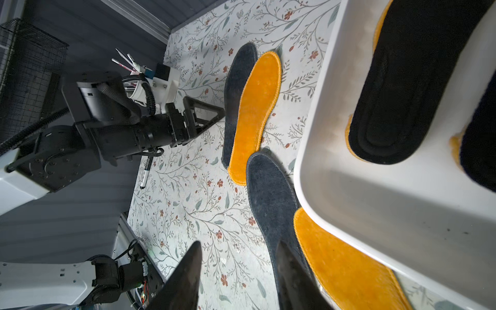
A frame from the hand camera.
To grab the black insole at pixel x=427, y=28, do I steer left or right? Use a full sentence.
The black insole at pixel x=427, y=28 is positioned to the gripper's right.
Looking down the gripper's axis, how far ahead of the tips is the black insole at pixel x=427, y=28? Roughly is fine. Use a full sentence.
The fingertips would draw level with the black insole at pixel x=427, y=28 after a forward move of 15 cm.
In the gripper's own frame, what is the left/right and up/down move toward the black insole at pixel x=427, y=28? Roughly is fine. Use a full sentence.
In the gripper frame, pointing the fingers straight at the black insole at pixel x=427, y=28 calls for a shift of 19 cm to the right and 11 cm up.
